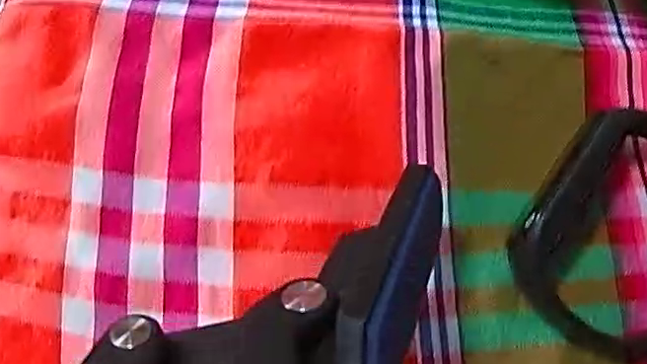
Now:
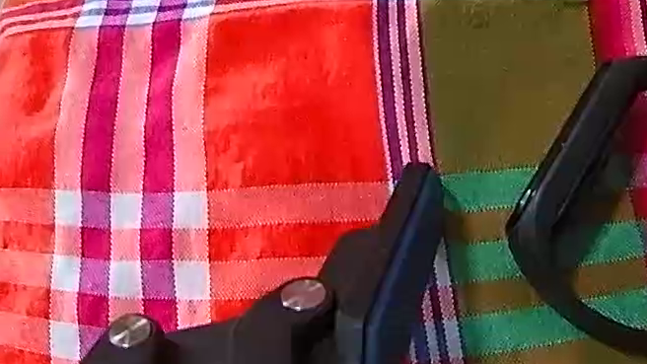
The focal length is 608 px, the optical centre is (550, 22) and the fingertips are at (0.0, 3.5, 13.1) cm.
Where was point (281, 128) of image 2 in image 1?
[311, 135]
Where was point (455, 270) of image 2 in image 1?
[457, 276]
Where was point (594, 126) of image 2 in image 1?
[593, 162]
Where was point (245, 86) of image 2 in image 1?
[277, 91]
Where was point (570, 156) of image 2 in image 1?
[573, 185]
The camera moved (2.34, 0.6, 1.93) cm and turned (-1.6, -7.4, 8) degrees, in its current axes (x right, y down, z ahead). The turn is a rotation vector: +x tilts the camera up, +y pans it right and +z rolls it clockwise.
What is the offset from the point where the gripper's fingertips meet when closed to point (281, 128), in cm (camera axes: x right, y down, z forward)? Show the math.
Match in image 1: (311, 135)
Lens distortion: large, but it has little effect on this depth
Without the rotation = (311, 135) rotated by (1.6, 7.4, -8) degrees = (414, 139)
Disparity in x = 414 − 281 = 133 px
Pixels from centre = 414 − 550 = -136 px
Depth = (focal length × move right − pixels from centre × move ahead) / disparity = (608 × 2.34 − (-136) × 1.93) / 133 = (1422.72 − (-262.48)) / 133 = 1685.2 / 133 = 12.7 cm
Right of the camera ≈ -6.1 cm
Down from the camera ≈ 2.4 cm
From the fingertips = (right, down, depth) − fingertips = (-6.1, 2.4, 12.7) − (0.0, 3.5, 13.1) = (-6.1, -1.1, -0.4) cm
Would the fingertips close on that exact spot? no
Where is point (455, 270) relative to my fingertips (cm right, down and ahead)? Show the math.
Match in image 1: (457, 276)
Lens distortion: large, but it has little effect on this depth
Without the rotation = (457, 276) rotated by (1.6, 7.4, -8) degrees = (571, 259)
Disparity in x = 571 − 455 = 116 px
Pixels from centre = 571 − 550 = 21 px
Depth = (focal length × move right − pixels from centre × move ahead) / disparity = (608 × 2.34 − 21 × 1.93) / 116 = (1422.72 − 40.53) / 116 = 1382.19 / 116 = 11.9 cm
Right of the camera ≈ -2.0 cm
Down from the camera ≈ 5.2 cm
From the fingertips = (right, down, depth) − fingertips = (-2.0, 5.2, 11.9) − (0.0, 3.5, 13.1) = (-2.0, 1.7, -1.2) cm
Would the fingertips close on that exact spot? maybe
